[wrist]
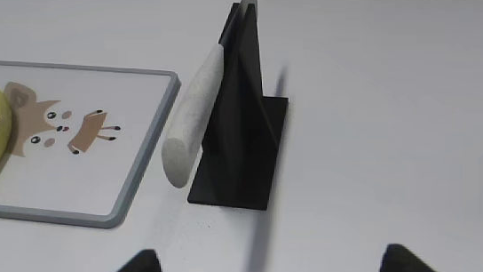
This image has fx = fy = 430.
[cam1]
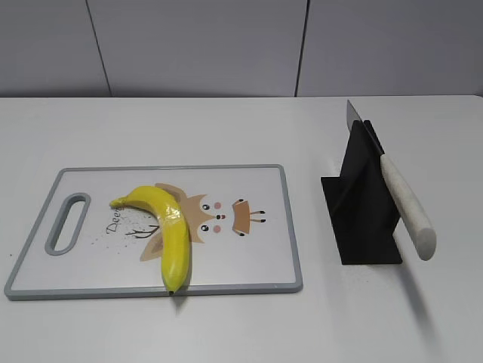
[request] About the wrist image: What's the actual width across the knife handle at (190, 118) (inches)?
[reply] 0.9
